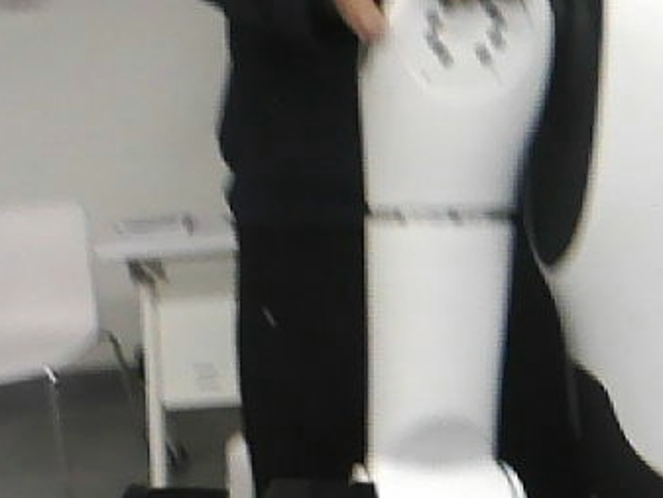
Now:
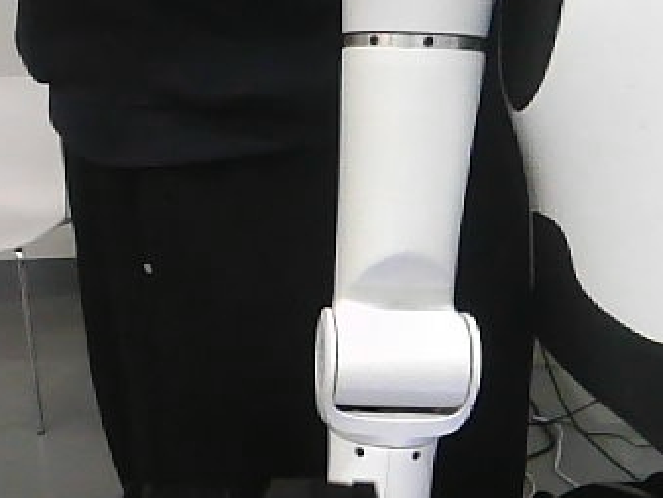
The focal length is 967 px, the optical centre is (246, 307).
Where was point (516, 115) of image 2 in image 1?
[550, 277]
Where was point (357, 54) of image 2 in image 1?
[381, 227]
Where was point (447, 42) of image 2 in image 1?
[473, 217]
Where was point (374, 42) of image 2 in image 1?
[399, 216]
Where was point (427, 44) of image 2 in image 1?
[453, 219]
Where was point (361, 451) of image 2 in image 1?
out of view
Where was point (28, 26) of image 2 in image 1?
moved
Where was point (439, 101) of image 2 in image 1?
[469, 266]
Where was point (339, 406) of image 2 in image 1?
out of view
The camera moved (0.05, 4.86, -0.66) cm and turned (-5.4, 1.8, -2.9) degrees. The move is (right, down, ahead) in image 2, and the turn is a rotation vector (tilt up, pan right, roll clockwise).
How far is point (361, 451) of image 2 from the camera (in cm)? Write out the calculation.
Match in image 1: out of view, so can't triangulate
Estimated depth ≈ 61.1 cm
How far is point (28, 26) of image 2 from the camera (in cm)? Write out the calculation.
Match in image 1: it moved, so can't triangulate
Estimated depth ≈ 71.9 cm
